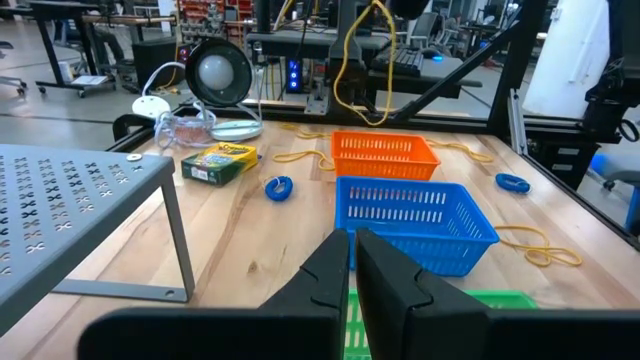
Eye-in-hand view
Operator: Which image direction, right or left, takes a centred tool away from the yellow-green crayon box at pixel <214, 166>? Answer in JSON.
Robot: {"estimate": "right"}
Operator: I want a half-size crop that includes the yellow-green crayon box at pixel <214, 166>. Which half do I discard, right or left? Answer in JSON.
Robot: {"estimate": "right"}
